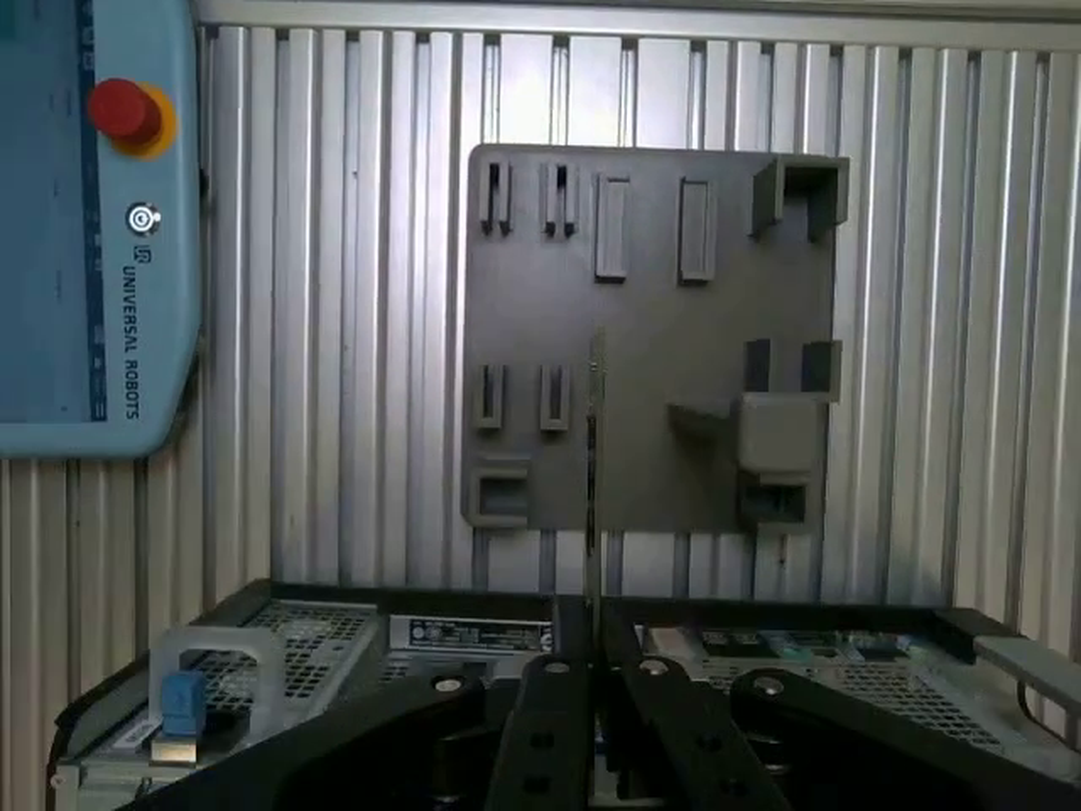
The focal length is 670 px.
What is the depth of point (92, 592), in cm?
38.2
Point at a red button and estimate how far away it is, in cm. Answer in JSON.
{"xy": [122, 108], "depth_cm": 32.1}
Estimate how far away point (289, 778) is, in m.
0.08
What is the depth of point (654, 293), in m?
0.38
